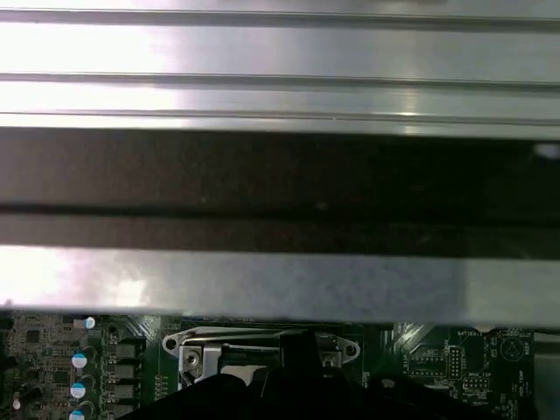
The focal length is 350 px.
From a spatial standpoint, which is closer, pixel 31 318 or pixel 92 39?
pixel 31 318

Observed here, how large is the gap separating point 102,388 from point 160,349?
0.037 m

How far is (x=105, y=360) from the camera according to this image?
0.182m

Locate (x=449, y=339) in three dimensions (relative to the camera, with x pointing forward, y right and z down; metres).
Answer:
(0.180, 0.090, 0.066)

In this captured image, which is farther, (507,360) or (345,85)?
(345,85)

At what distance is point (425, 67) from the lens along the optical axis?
212 mm

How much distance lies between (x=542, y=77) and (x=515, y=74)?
1.6 centimetres

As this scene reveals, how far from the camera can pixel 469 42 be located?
0.692 ft

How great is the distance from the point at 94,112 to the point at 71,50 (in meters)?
0.041

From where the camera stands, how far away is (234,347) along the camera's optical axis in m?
0.177

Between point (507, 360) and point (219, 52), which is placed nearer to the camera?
point (507, 360)

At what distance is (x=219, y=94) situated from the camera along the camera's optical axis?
21.4cm

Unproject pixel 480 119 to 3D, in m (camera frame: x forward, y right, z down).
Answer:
(0.210, 0.124, -0.058)

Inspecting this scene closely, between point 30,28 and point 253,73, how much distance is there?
0.140 meters

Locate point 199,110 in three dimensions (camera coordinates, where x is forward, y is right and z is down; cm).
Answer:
(21.4, -4.9, -6.4)

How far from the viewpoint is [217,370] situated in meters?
0.175

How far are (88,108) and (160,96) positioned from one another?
46mm

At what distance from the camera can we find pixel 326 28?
0.212 m

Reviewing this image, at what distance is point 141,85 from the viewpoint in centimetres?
21.4

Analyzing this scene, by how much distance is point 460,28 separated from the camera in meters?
0.211
